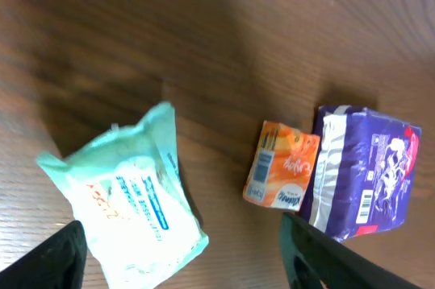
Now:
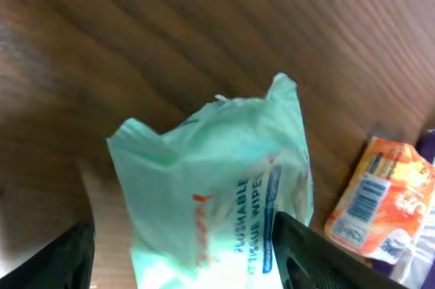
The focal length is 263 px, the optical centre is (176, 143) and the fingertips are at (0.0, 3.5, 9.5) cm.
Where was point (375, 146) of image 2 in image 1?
[265, 127]
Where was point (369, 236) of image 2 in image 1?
[266, 192]
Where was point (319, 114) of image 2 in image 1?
[211, 114]
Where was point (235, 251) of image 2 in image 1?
[134, 213]
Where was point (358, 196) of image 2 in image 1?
[258, 166]
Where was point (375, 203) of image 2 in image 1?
[267, 168]
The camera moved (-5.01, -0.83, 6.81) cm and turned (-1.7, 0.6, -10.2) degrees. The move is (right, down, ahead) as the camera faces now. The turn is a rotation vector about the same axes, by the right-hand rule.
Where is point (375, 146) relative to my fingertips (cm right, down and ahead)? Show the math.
Match in image 1: (265, 127)
Lens distortion: small
Corrected for the turn = (265, 127) rotated by (1.7, -0.6, 10.2) degrees = (264, 135)
Shift in x = 264 − 375 = -111 px
Pixels from centre = 264 − 176 = 88 px
Depth = (focal length × move right − pixels from centre × move ahead) / shift = (263 × (-5.01) − 88 × 6.81) / (-111) = (-1317.63 − 599.28) / (-111) = -1916.91 / (-111) = 17.3 cm
Right of the camera ≈ 13.3 cm
Down from the camera ≈ 0.2 cm
Offset = (right, down, depth) − fingertips = (13.3, 0.2, 17.3) − (0.0, 3.5, 9.5) = (13.3, -3.3, 7.8) cm
Would closing now pinch that exact spot? no
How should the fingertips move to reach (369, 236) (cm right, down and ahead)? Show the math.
Match in image 1: (266, 192)
Lens distortion: small
Corrected for the turn = (266, 192) rotated by (1.7, -0.6, 10.2) degrees = (253, 199)
Shift in x = 253 − 369 = -116 px
Pixels from centre = 253 − 176 = 77 px
Depth = (focal length × move right − pixels from centre × move ahead) / shift = (263 × (-5.01) − 77 × 6.81) / (-116) = (-1317.63 − 524.37) / (-116) = -1842 / (-116) = 15.9 cm
Right of the camera ≈ 11.9 cm
Down from the camera ≈ 5.7 cm
Offset = (right, down, depth) − fingertips = (11.9, 5.7, 15.9) − (0.0, 3.5, 9.5) = (11.9, 2.2, 6.4) cm
Would closing now pinch that exact spot? no
